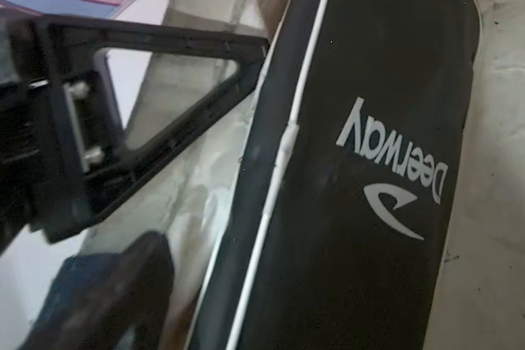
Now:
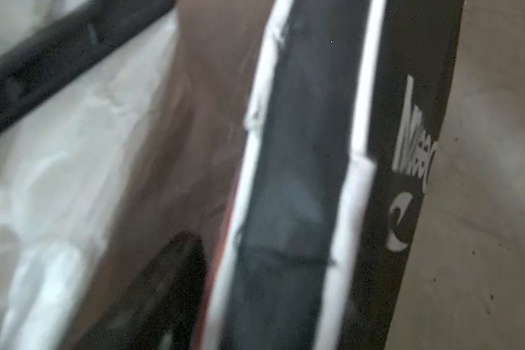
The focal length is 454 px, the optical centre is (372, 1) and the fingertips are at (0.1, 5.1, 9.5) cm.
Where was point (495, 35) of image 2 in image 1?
[521, 87]
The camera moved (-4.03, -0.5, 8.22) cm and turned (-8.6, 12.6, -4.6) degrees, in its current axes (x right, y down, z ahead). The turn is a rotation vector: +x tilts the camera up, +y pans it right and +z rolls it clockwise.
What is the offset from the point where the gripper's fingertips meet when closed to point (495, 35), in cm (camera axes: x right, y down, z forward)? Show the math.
Same point in image 1: (521, 87)
Lens distortion: small
Corrected for the turn = (521, 87) rotated by (8.6, -12.6, 4.6) degrees = (410, 22)
Disparity in x = 410 − 495 = -85 px
Pixels from centre = 410 − 372 = 38 px
Depth = (focal length × move right − pixels from centre × move ahead) / disparity = (454 × (-4.03) − 38 × 8.22) / (-85) = (-1829.62 − 312.36) / (-85) = -2141.98 / (-85) = 25.2 cm
Right of the camera = (x − centre x) × depth / focal length = (495 − 372) × 25.2 / 454 = 6.8 cm
Down from the camera = (y − centre y) × depth / focal length = (35 − 1) × 25.2 / 454 = 1.9 cm
Offset = (right, down, depth) − fingertips = (6.8, 1.9, 25.2) − (0.1, 5.1, 9.5) = (6.7, -3.2, 15.7) cm
Between the fingers? no
